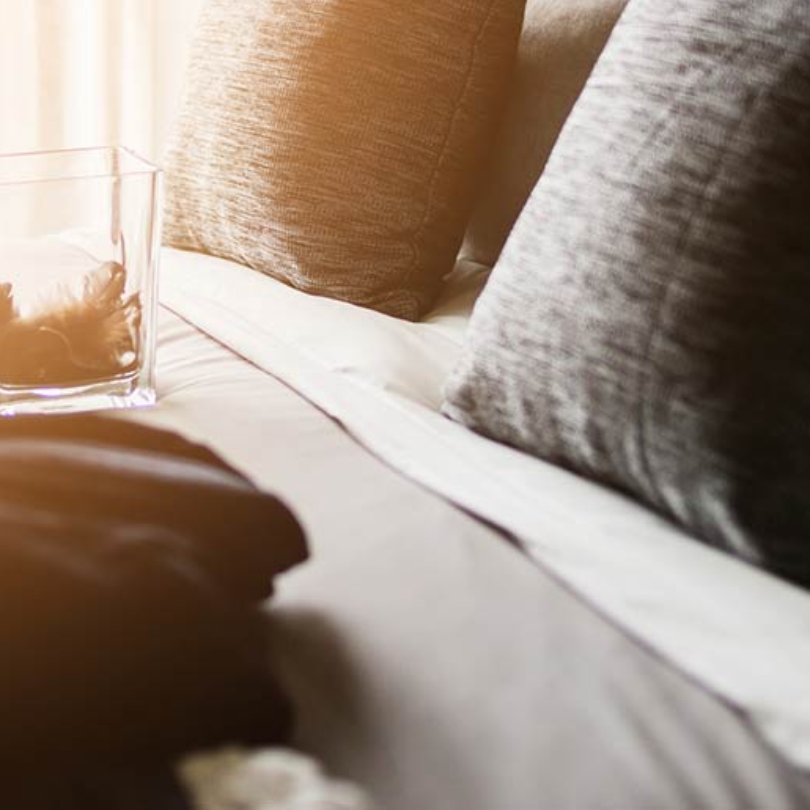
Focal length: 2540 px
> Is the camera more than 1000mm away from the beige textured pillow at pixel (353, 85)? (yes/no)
yes
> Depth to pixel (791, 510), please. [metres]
1.510m
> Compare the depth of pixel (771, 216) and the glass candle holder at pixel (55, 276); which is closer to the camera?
pixel (771, 216)
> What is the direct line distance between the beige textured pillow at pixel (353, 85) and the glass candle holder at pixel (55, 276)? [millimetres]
421mm
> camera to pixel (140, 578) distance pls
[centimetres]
131.8cm
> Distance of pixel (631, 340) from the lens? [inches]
62.3in
